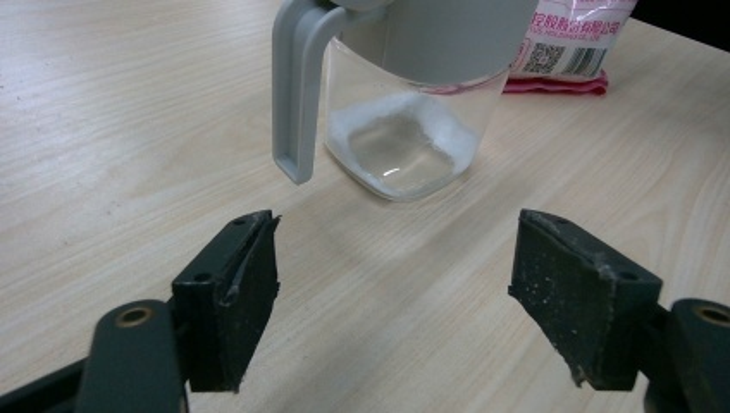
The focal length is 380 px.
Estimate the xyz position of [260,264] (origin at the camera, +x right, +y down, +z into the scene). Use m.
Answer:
(-0.024, 0.013, 0.087)

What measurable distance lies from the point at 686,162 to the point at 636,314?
0.245 m

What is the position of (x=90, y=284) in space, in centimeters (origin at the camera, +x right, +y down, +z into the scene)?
(-10.6, 3.0, 14.2)

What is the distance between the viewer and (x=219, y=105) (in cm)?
22.9

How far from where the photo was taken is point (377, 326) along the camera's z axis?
14.4 centimetres

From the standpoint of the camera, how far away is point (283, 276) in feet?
0.506

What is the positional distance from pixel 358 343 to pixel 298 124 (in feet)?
0.277

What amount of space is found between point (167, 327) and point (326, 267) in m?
0.100

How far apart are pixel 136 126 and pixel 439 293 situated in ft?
0.609

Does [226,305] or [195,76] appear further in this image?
[195,76]

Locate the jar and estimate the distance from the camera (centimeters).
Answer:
(402, 136), 16.2 centimeters

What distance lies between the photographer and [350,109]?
0.560 feet

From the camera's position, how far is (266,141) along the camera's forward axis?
0.211 metres

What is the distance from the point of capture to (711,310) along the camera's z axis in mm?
61

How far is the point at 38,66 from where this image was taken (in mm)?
237

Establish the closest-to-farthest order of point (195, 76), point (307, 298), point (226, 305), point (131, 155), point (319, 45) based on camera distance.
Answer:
point (226, 305), point (319, 45), point (307, 298), point (131, 155), point (195, 76)

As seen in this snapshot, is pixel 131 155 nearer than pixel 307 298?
No

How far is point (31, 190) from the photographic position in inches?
6.68
